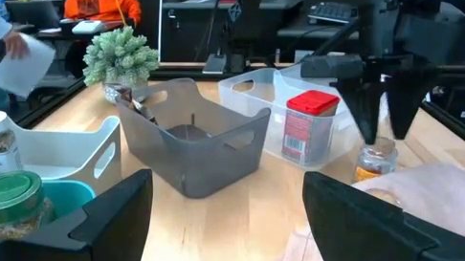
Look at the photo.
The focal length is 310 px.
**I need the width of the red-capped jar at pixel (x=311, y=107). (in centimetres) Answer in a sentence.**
The width across the red-capped jar at pixel (x=311, y=107) works out to 5.7 centimeters.

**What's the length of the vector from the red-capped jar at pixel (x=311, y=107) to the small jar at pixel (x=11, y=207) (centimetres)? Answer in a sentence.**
A straight line from the red-capped jar at pixel (x=311, y=107) to the small jar at pixel (x=11, y=207) would be 33.9 centimeters long.

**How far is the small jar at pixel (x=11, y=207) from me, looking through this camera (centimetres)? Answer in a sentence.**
Along the camera's viewing axis, the small jar at pixel (x=11, y=207) is 19.8 centimeters out.

